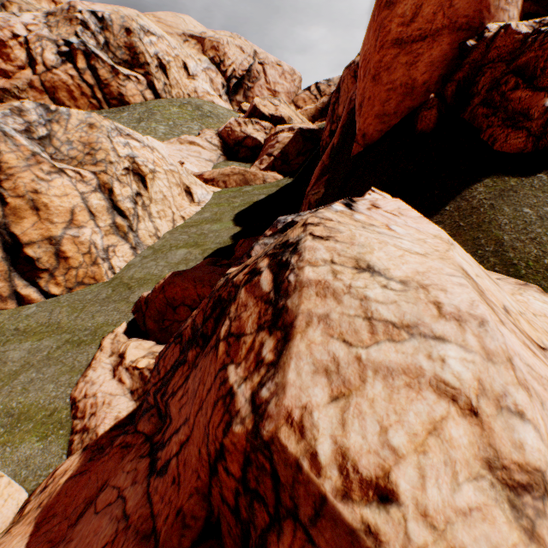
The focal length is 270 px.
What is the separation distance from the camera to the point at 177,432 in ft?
9.25

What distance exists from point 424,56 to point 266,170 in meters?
18.9

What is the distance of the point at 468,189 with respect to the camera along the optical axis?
545 cm

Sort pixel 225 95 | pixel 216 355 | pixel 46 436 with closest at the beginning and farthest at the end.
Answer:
pixel 216 355 < pixel 46 436 < pixel 225 95

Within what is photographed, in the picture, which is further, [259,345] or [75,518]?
[75,518]

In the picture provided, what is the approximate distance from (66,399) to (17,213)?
28.5 ft

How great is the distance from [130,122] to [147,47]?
19776mm

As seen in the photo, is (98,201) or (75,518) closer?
(75,518)

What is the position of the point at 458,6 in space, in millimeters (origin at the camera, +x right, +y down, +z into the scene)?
(4414, -6401, 6555)

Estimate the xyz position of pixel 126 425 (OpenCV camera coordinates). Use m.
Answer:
(-3.34, 3.41, 6.19)

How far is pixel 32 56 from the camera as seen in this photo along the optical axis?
39.7m

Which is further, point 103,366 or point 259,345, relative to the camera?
point 103,366

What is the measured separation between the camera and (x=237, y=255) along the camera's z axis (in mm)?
11688

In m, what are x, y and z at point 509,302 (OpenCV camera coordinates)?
(2.35, 0.29, 2.74)

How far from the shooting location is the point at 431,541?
1307 millimetres

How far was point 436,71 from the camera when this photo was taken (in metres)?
7.13

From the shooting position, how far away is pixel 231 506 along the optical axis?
1924mm

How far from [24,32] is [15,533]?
61.3m

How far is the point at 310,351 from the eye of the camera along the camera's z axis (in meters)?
1.88

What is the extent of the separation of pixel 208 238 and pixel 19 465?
35.8 feet

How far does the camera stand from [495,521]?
1.36m

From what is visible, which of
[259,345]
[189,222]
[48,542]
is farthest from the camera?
[189,222]

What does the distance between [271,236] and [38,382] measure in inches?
337
